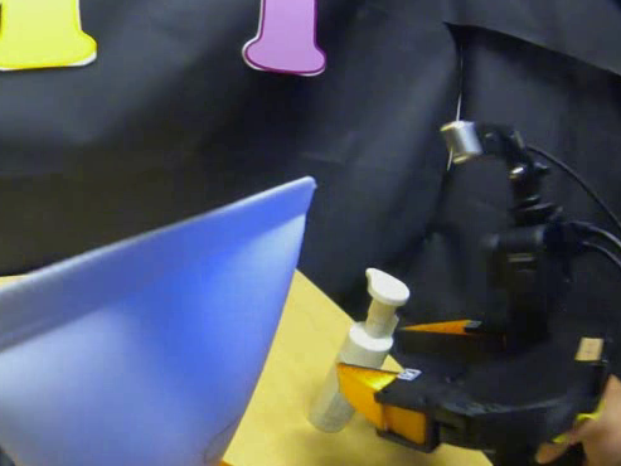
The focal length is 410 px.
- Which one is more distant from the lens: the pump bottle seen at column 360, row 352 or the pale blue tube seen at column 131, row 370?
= pump bottle
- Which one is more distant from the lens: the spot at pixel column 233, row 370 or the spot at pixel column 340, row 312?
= spot at pixel column 340, row 312
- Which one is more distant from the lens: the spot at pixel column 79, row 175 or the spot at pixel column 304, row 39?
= spot at pixel column 304, row 39
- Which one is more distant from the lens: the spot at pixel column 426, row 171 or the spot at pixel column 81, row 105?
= spot at pixel column 426, row 171
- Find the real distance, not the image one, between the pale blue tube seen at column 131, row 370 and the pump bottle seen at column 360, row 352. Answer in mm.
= 291
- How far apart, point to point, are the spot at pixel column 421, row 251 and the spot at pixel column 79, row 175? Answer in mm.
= 688
